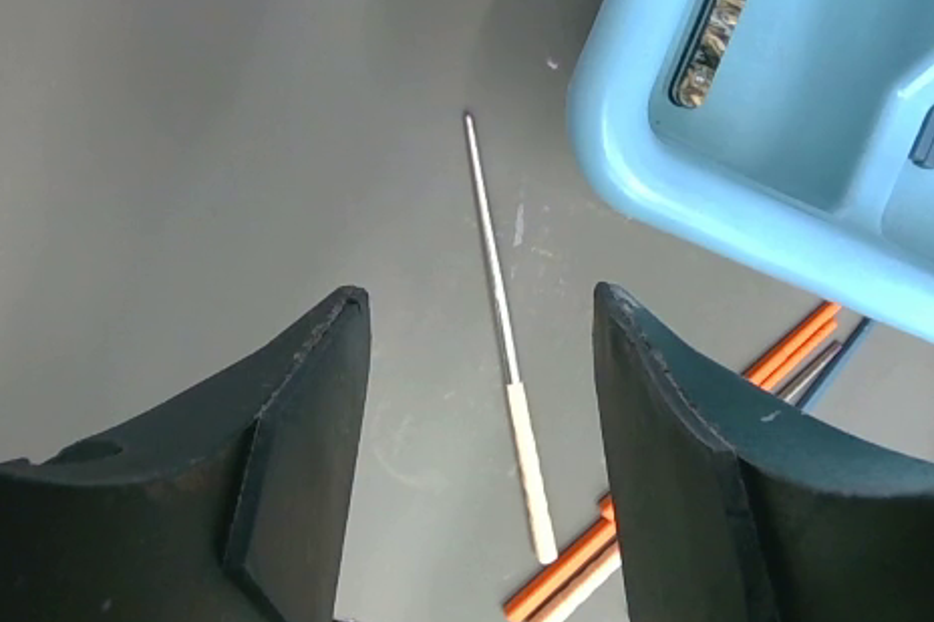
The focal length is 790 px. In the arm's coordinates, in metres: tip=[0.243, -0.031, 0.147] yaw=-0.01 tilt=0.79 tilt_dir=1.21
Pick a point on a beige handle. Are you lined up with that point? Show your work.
Beige handle: at (528, 457)
Spot straight below the gripper: (357, 209)
Offset right in the image ≈ 0.066 m
Offset up in the image ≈ -0.102 m
Image right, in the arm's axes = (cos(yaw), sin(yaw)) = (cos(-0.01), sin(-0.01)) = (1.000, -0.010)
Image up, in the arm's axes = (-sin(yaw), cos(yaw)) = (0.010, 1.000)
Move = offset right × image right + offset up × image up = 0.066 × (1.000, -0.010) + (-0.102) × (0.010, 1.000) = (0.065, -0.103) m
Target = tip + move = (0.243, -0.031) + (0.065, -0.103) = (0.308, -0.134) m
Distance to move = √(0.065² + (-0.103)²) = 0.122 m
Lined up (within 0.02 m)? 0.122 ≥ 0.02, so no
